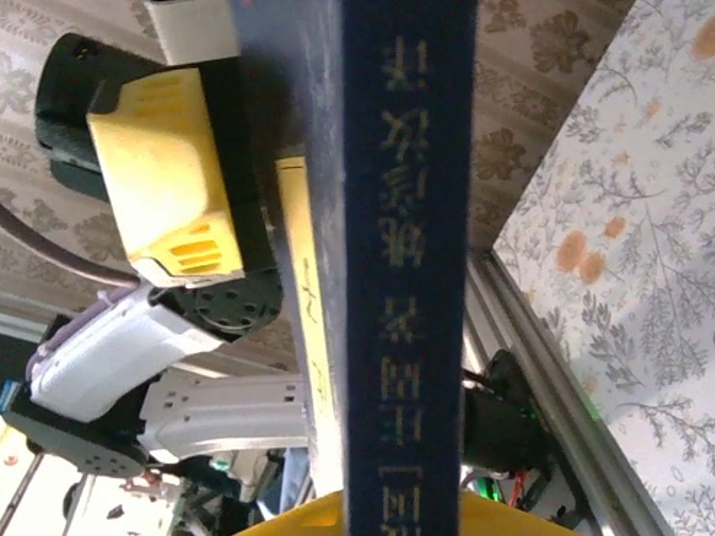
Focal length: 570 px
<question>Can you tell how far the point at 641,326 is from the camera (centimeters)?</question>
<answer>Around 40.2 centimeters.</answer>
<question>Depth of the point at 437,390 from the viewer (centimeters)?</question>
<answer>Around 4.9 centimeters.</answer>
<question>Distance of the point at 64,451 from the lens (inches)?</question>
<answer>Around 17.0 inches.</answer>
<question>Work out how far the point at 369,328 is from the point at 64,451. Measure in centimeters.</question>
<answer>Around 46.4 centimeters.</answer>
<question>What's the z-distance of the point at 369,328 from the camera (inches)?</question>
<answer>Around 1.9 inches.</answer>
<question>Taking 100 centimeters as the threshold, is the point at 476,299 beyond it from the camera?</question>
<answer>No.</answer>
